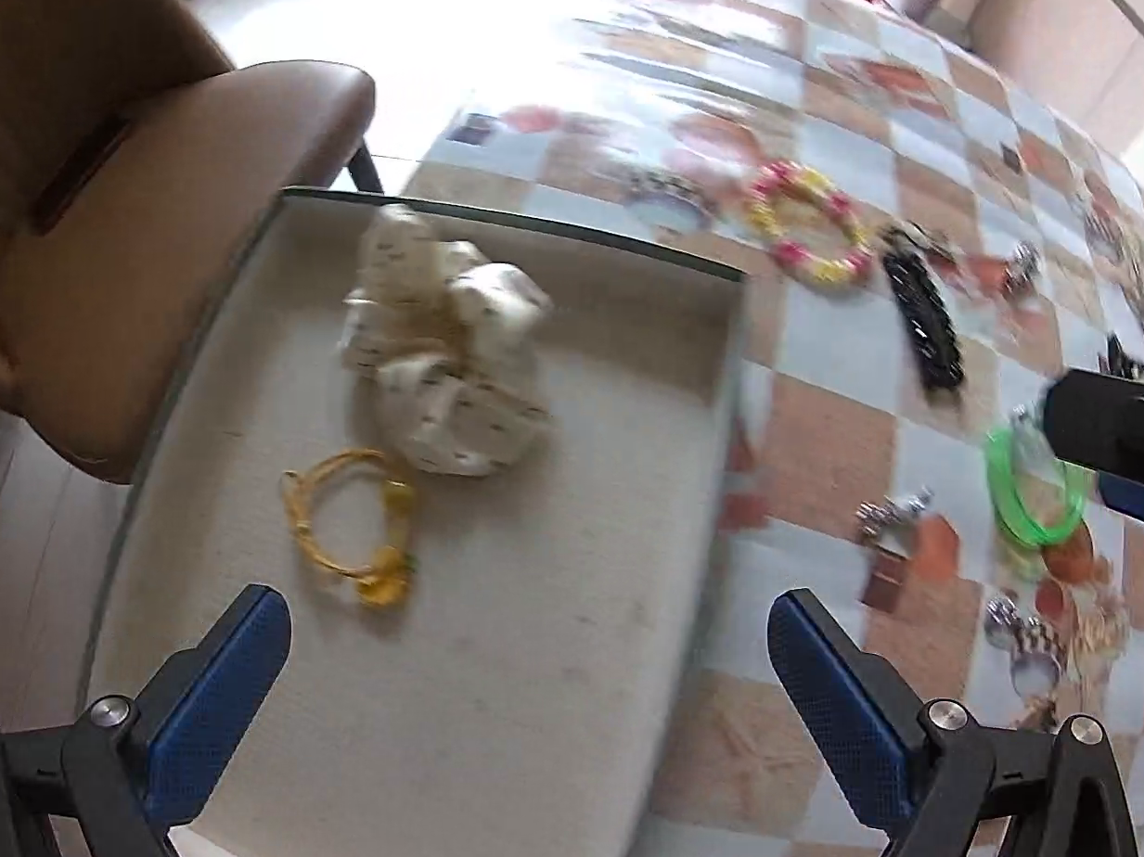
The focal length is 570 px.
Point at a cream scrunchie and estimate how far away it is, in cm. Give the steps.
Position in the image: (439, 322)
Endpoints: (435, 472), (458, 241)
Size in pixels = √((458 - 435)² + (472 - 241)²) = 232 px
Physical size ≈ 8.7 cm
Depth = focal length × physical size / size in pixels = 570 × 8.7 / 232 = 21.4 cm
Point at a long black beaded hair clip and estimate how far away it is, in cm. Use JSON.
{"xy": [929, 326], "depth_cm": 23.3}
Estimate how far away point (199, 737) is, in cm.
6.9
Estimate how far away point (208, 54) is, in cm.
50.9
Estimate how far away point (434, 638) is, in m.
0.198
